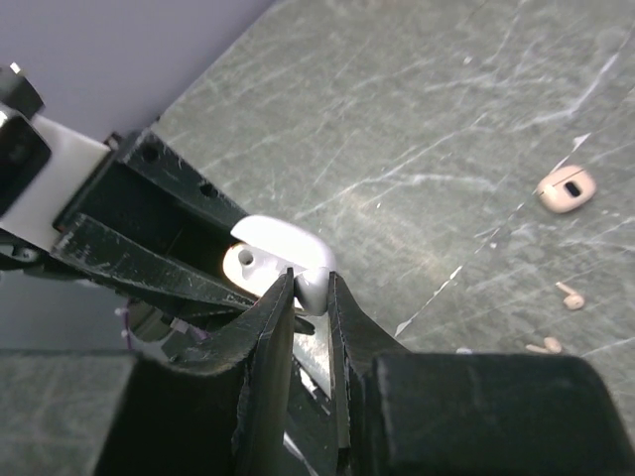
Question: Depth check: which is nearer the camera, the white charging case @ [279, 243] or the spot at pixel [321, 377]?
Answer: the white charging case @ [279, 243]

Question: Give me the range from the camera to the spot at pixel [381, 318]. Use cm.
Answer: 45.3 centimeters

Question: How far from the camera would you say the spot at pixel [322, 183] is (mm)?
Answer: 524 millimeters

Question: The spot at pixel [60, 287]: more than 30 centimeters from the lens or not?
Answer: yes

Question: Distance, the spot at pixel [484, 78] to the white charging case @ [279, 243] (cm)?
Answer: 44.9 centimeters

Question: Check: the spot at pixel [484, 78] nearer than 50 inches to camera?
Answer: yes

